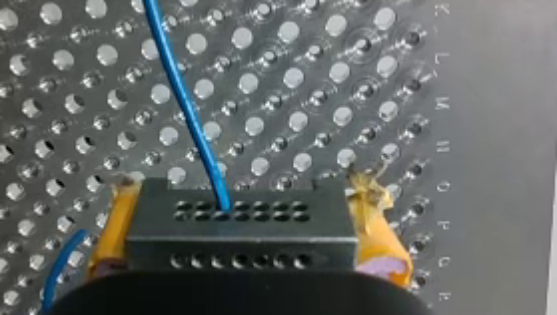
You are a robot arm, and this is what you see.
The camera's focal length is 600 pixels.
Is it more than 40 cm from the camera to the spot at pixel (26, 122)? no
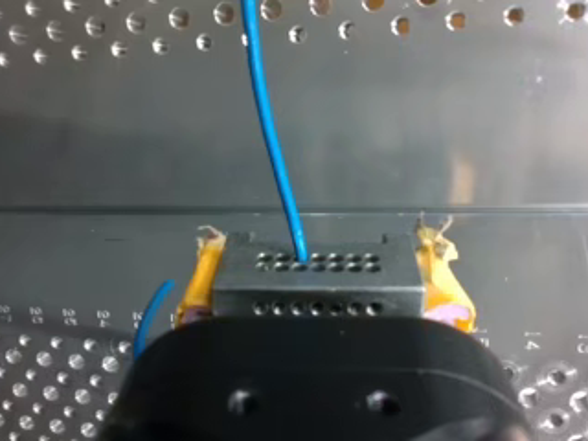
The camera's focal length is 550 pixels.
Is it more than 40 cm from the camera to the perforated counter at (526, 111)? no
